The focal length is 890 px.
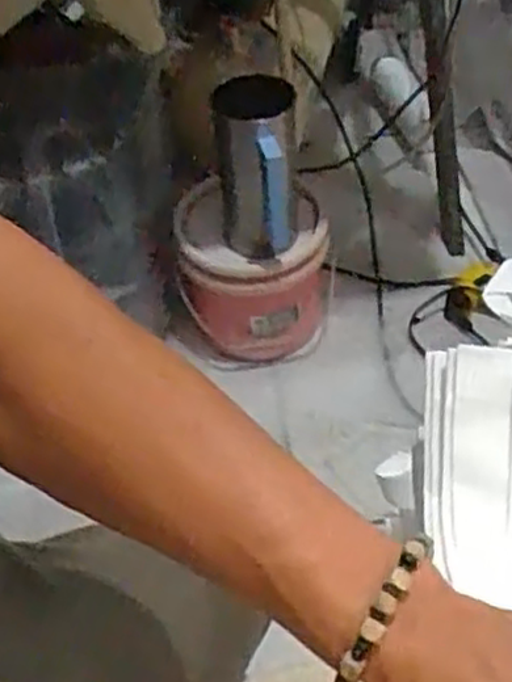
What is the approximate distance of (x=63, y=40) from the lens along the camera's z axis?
90.5cm

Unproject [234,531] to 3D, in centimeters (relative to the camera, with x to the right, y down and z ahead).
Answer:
(-0.8, 7.3, 34.6)

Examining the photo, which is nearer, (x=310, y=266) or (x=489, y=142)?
(x=310, y=266)

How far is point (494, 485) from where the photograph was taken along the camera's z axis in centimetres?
47.9

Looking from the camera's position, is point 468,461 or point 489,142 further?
point 489,142

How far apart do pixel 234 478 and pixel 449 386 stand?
0.643 ft

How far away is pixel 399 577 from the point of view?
337 mm

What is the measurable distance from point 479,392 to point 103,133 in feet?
2.26

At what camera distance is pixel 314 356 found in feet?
4.28

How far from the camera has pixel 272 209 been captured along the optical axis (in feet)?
3.62

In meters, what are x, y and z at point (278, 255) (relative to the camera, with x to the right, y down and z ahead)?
(0.030, -0.112, 1.149)

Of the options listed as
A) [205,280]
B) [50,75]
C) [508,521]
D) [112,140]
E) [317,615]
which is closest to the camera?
[317,615]

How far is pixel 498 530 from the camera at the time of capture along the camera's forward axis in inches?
18.58

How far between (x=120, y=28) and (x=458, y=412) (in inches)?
22.06

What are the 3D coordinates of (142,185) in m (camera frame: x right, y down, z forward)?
(-0.146, -0.201, 1.152)

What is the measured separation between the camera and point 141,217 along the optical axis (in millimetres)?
1185

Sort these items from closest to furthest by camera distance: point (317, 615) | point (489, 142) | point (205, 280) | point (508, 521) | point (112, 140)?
point (317, 615) < point (508, 521) < point (112, 140) < point (205, 280) < point (489, 142)

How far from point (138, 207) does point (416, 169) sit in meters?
0.65

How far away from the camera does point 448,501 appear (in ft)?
1.60

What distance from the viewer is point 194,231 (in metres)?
1.17

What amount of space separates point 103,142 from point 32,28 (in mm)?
185

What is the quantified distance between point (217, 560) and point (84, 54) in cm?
70.5
